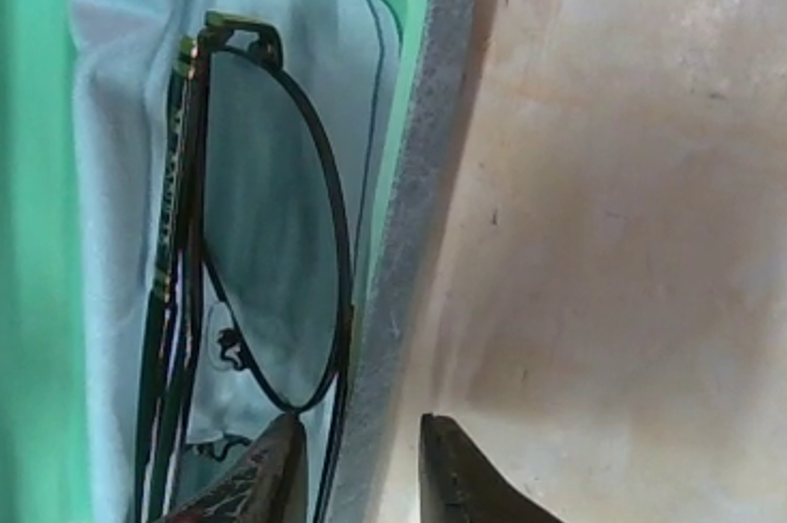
From fingertips to the pale wiping cloth at (x=134, y=9), what's the distance? Round it.
Answer:
It's 3 inches.
